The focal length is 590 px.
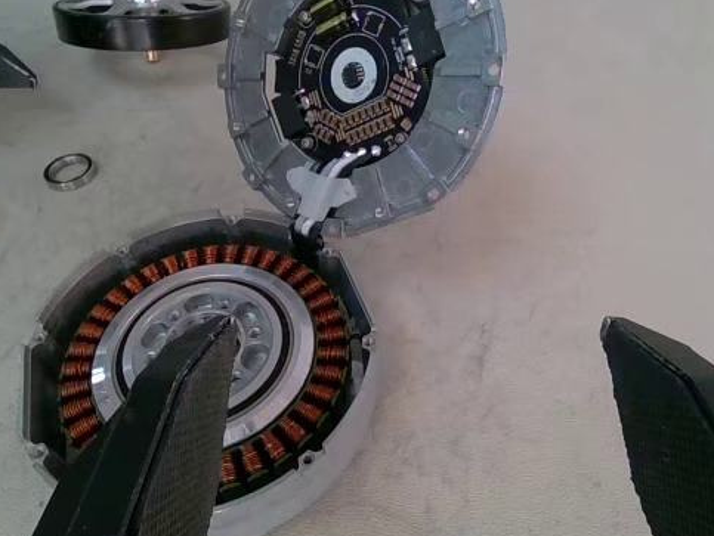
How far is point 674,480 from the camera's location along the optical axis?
0.266 ft

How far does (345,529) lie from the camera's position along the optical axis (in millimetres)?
140

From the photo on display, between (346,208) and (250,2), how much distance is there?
0.066m

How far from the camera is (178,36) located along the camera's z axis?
255 mm

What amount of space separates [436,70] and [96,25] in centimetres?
17.5

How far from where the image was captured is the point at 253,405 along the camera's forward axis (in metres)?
0.137

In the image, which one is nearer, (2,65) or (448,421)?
(448,421)

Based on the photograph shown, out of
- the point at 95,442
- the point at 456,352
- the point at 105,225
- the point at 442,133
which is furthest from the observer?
the point at 105,225

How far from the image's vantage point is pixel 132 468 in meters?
0.069

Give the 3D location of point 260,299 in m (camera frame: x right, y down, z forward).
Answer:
(-0.025, 0.008, 0.155)

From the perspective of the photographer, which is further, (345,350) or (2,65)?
(2,65)

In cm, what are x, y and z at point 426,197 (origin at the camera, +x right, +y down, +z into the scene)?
(1.7, -1.8, 14.4)

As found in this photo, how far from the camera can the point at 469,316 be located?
179 millimetres

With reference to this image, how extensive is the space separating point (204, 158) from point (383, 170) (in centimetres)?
10.8

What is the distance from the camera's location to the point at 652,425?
0.088 m

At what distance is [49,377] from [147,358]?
2.6cm

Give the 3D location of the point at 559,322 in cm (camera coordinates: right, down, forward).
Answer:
(6.1, 1.6, 17.6)

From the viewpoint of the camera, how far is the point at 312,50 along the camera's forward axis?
0.520 feet

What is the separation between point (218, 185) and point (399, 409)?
0.113 meters

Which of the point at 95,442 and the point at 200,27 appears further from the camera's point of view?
the point at 200,27

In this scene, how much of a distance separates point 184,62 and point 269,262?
0.542 feet

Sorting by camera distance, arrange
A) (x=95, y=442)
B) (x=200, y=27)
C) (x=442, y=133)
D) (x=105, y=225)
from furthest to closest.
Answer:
1. (x=200, y=27)
2. (x=105, y=225)
3. (x=442, y=133)
4. (x=95, y=442)

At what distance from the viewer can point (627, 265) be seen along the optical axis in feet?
0.617
